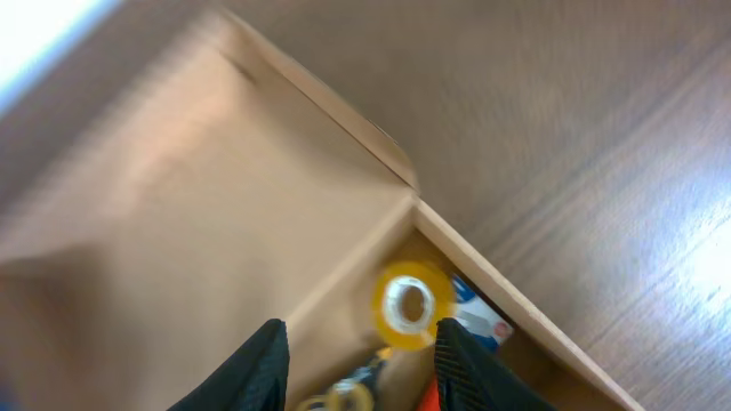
Input: The box @ (x=222, y=212): which way does the tape roll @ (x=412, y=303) have to move to get there, right or left?
Output: Left.
Input: To reach the box @ (x=222, y=212) in this image, which way should the tape roll go vertically?
Output: Up.
